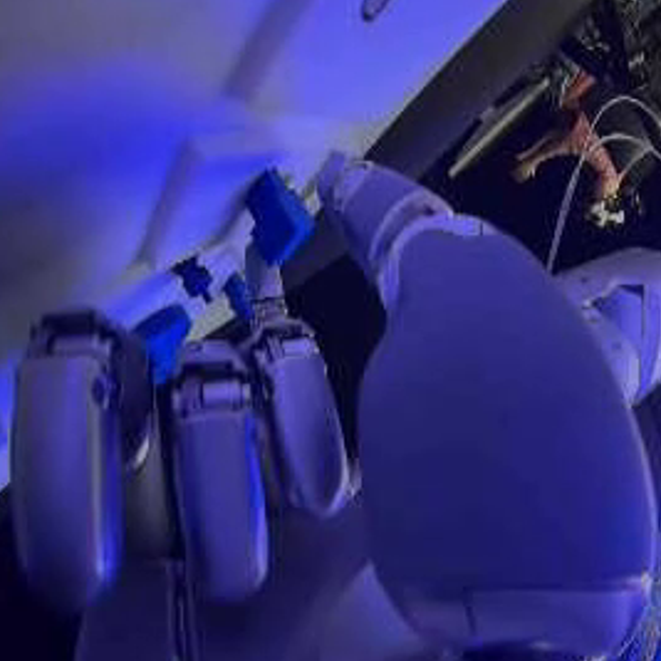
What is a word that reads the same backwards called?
A word that reads the same backwards is called a palindrome.
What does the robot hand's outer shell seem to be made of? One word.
Plastic
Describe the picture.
A robotic hand under blue-purple light reaches toward small blue pieces by a pale surface, with a dark, cluttered area containing cables at the upper right.
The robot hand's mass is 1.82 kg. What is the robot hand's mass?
The robot hand's mass is 1.82 kg.
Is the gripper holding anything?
It seems to be holding or touching a small blue object at its fingertips.
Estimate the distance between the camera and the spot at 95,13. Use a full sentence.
The image puts the spot at 95,13 at a depth of 4.0 cm.
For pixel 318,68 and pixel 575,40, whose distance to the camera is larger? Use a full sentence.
Out of pixel 318,68 and pixel 575,40, the one further from the camera is pixel 575,40.
